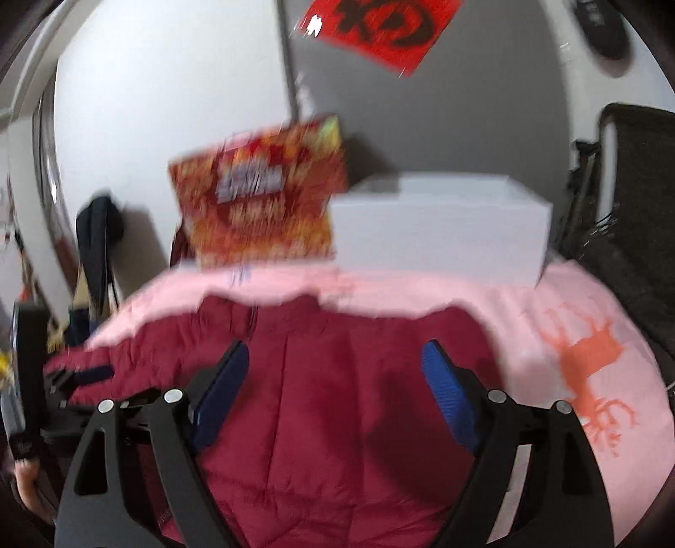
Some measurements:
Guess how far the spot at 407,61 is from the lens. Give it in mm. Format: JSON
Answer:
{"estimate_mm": 455}
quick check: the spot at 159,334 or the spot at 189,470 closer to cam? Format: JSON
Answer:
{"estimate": "spot at 189,470"}
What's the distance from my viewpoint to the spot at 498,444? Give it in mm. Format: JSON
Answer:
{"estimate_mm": 48}
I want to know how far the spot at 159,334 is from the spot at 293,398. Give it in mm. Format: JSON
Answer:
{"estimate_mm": 275}
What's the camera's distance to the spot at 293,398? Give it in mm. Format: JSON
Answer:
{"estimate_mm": 170}
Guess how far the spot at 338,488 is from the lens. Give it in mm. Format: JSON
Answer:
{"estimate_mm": 119}
